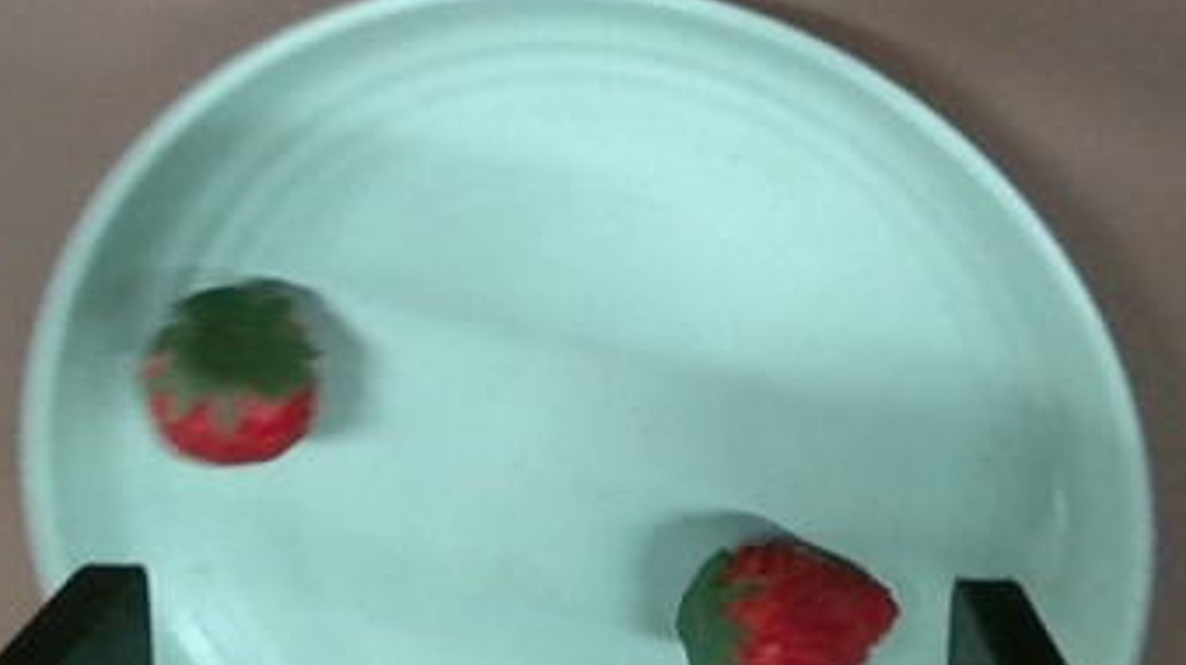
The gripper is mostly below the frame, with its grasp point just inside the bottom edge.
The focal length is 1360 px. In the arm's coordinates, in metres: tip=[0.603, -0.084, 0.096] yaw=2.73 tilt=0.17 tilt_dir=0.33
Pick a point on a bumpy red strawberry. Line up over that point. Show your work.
Bumpy red strawberry: at (785, 617)
Spot straight below the gripper: (646, 363)
Gap right in the picture ≈ 0.027 m
Gap up in the picture ≈ -0.043 m
Picture right, in the arm's axes = (cos(yaw), sin(yaw)) = (cos(2.73), sin(2.73)) = (-0.916, 0.400)
Picture up, in the arm's axes = (-sin(yaw), cos(yaw)) = (-0.400, -0.916)
Move = gap right × picture right + gap up × picture up = 0.027 × (-0.916, 0.400) + (-0.043) × (-0.400, -0.916) = (-0.008, 0.050) m
Target = tip + move = (0.603, -0.084) + (-0.008, 0.050) = (0.595, -0.034) m
Length of the move = √((-0.008)² + 0.050²) = 0.051 m
Lined up already (within 0.02 m)? 0.051 ≥ 0.02, so no
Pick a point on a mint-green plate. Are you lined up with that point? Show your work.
Mint-green plate: at (669, 285)
Spot straight below the gripper: (646, 363)
Gap right in the picture ≈ 0.005 m
Gap up in the picture ≈ 0.015 m
Picture right, in the arm's axes = (cos(yaw), sin(yaw)) = (cos(2.73), sin(2.73)) = (-0.916, 0.400)
Picture up, in the arm's axes = (-sin(yaw), cos(yaw)) = (-0.400, -0.916)
Move = gap right × picture right + gap up × picture up = 0.005 × (-0.916, 0.400) + 0.015 × (-0.400, -0.916) = (-0.011, -0.012) m
Target = tip + move = (0.603, -0.084) + (-0.011, -0.012) = (0.592, -0.096) m
Length of the move = √((-0.011)² + (-0.012)²) = 0.016 m
Lined up (within 0.02 m)? 0.016 < 0.02, so yes
